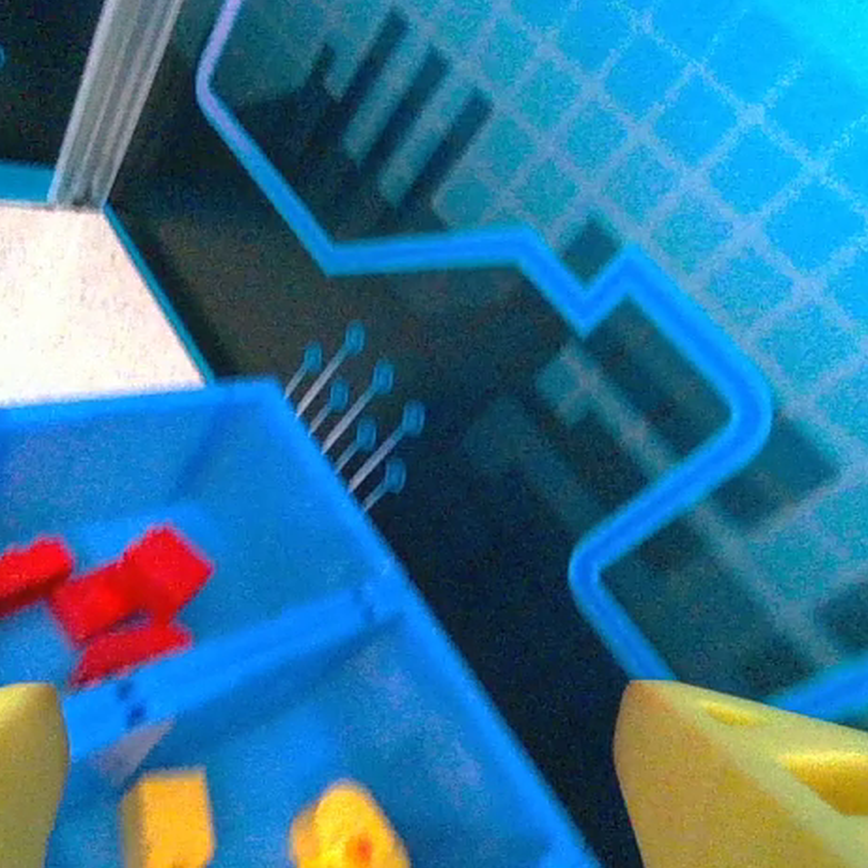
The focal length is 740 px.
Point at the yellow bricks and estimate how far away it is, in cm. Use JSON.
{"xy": [346, 844], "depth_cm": 37.3}
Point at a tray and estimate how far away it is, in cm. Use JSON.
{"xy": [271, 637], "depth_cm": 33.7}
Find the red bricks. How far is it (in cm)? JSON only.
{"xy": [74, 590], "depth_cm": 40.0}
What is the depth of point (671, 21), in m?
0.350
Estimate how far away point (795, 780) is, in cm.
6.6
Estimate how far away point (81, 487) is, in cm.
42.1
